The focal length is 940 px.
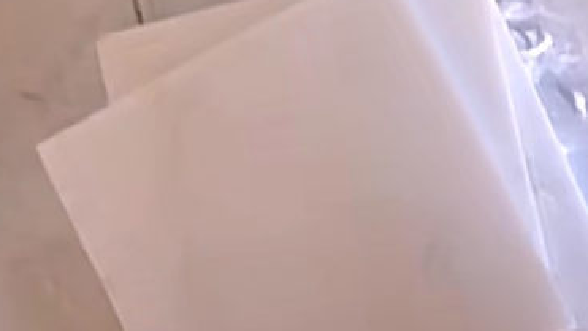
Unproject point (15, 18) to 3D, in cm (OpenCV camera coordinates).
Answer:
(-11.7, -6.2, 40.7)

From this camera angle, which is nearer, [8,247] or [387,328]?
[387,328]

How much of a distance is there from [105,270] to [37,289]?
2.06 inches

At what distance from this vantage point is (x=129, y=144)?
1.201 feet

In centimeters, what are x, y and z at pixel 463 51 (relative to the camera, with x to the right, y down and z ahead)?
(6.4, -4.3, 35.3)

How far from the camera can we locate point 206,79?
1.201ft

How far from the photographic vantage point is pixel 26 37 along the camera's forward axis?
40.6 cm

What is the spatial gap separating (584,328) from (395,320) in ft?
0.231

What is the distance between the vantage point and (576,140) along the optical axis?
364mm

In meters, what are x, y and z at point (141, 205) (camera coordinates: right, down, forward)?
(-0.058, 0.015, 0.364)

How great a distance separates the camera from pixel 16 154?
0.401 m

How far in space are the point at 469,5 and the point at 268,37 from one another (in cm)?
7.7

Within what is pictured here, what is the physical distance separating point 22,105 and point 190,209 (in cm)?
9.3

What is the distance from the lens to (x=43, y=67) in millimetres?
404

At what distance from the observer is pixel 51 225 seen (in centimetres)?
39.7

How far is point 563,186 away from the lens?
355mm

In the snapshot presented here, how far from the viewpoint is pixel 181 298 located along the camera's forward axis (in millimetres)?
362

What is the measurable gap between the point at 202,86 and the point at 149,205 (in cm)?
5.0

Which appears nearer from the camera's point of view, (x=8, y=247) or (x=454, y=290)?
(x=454, y=290)

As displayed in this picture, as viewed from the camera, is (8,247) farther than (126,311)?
Yes

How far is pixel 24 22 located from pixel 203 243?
127 millimetres
